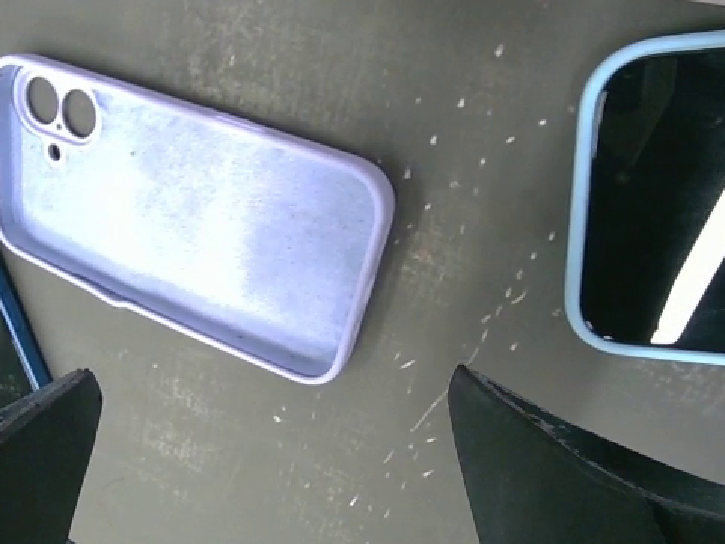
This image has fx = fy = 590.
- Moving the lavender phone case near (223, 228) away from the photo's centre by pushing: which side is the pusher on, left or right?
- right
- Is the lavender phone case near (223, 228)'s pixel x-coordinate greater than half the image width?
- no
